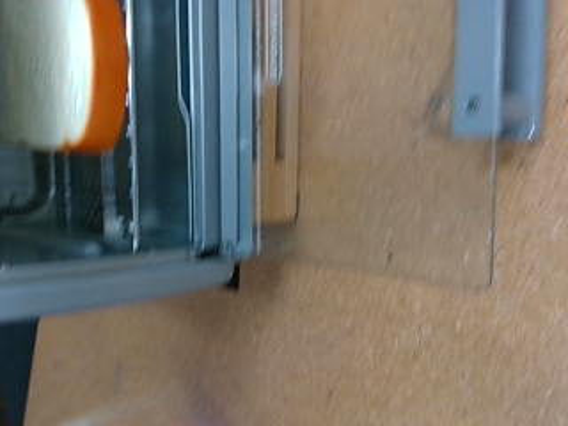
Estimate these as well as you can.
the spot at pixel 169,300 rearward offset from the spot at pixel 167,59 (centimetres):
18.6
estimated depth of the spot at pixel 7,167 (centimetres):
46.5
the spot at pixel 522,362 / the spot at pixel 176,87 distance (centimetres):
26.2
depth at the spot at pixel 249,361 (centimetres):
45.7
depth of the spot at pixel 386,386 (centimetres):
36.5
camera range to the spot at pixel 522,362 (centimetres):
30.2
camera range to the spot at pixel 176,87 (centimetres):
34.6
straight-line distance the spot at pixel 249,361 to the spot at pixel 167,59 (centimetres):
25.2
